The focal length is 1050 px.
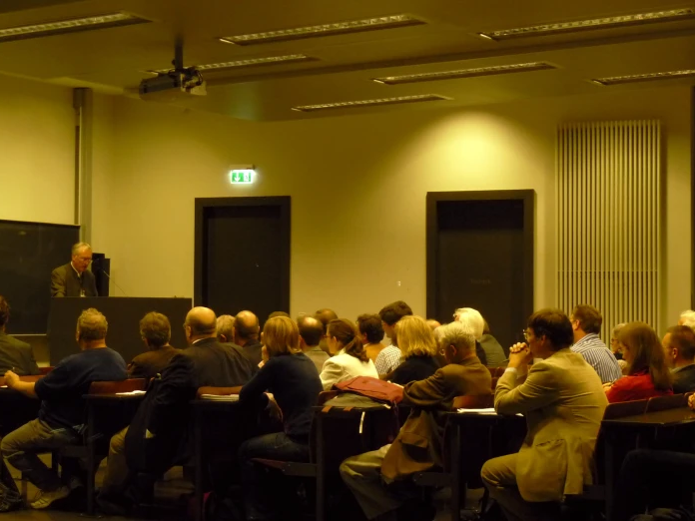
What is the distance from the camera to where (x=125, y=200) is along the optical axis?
1247 centimetres

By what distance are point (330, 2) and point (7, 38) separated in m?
2.50

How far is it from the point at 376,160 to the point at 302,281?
1.57 m

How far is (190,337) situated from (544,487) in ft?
7.94

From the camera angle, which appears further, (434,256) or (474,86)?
(434,256)

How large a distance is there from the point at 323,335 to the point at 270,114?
344 cm

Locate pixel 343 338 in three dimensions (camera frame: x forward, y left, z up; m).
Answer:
(6.02, 0.03, -0.45)

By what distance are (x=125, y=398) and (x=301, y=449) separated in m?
1.06

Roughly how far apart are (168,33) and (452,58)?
80.3 inches

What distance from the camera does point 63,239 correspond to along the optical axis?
11.5m

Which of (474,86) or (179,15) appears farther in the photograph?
(474,86)

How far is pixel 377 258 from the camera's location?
435 inches

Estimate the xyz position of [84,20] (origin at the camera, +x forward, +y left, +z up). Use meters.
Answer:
(6.71, 1.69, 1.54)

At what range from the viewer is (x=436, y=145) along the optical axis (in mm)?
10720

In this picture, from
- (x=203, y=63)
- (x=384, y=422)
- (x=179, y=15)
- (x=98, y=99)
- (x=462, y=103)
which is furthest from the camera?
(x=98, y=99)

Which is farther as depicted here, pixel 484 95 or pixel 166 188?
pixel 166 188

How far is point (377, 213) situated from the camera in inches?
435

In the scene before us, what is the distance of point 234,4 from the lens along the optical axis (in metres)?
6.22

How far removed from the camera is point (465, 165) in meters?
10.6

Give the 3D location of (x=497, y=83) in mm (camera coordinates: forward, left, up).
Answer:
(8394, -1200, 1416)

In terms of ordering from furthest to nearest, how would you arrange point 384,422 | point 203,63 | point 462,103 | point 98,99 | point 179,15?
point 98,99 → point 462,103 → point 203,63 → point 179,15 → point 384,422

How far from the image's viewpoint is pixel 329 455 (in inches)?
214

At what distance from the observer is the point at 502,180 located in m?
10.4
